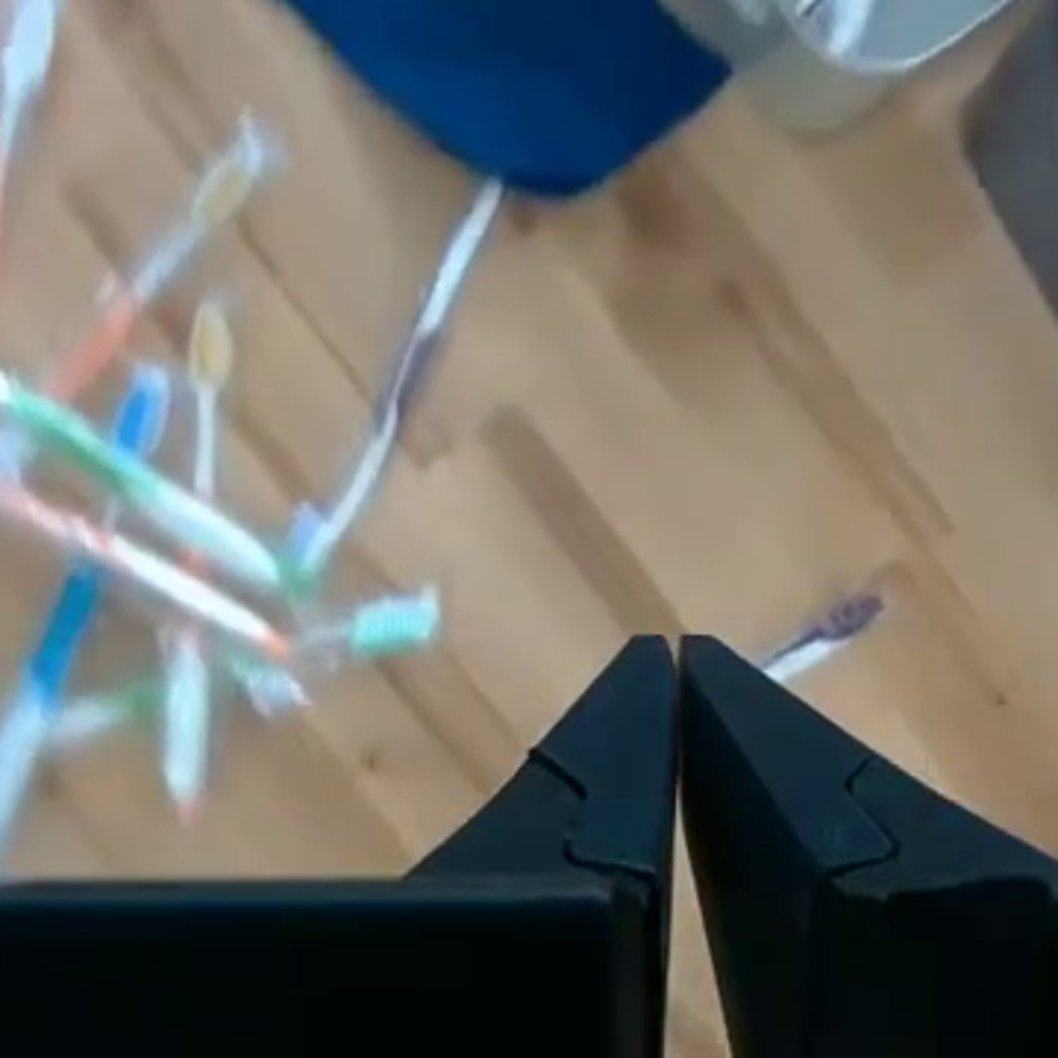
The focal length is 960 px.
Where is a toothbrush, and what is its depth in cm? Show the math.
Pixel: (318, 530)
Endpoints: (297, 569), (499, 210)
Span in pixels = √((499 − 297)² + (569 − 210)²) = 412 px
Real span ≈ 14.6 cm
Depth = focal length × real span / span in pixels = 960 × 14.6 / 412 = 34.0 cm
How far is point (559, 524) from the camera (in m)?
0.345
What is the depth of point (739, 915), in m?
0.080
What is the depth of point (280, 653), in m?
0.345
